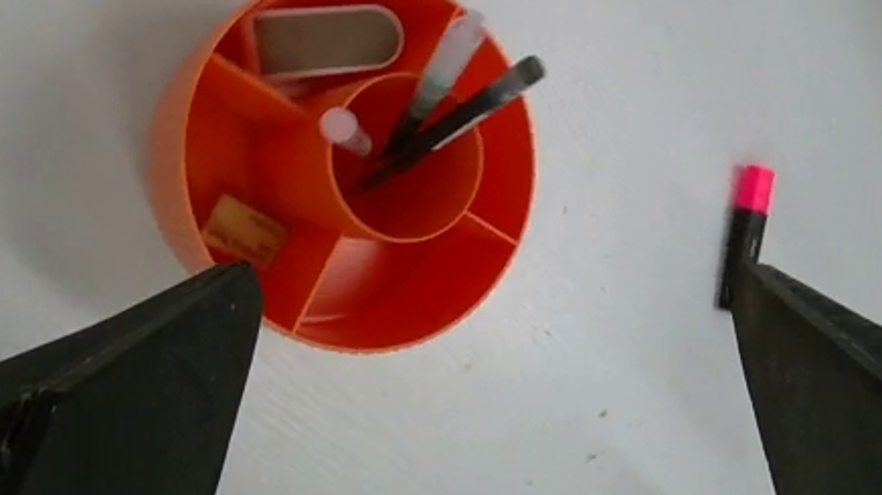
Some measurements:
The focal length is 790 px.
[request] Is the target, the orange divided cup at x=373, y=271, left or right of where the fingers are?
[reply] Left
[request] Looking down the gripper's axis, how far ahead of the tips is the pinkish eraser at x=751, y=190?
[reply] Roughly 269 mm
[request] How far left/right must the TCP travel to sit in line with the pinkish eraser at x=751, y=190?
[reply] 165 mm right
[request] How far forward must the end effector still travel before its fingertips draw level with the orange divided cup at x=373, y=271?
[reply] Roughly 126 mm
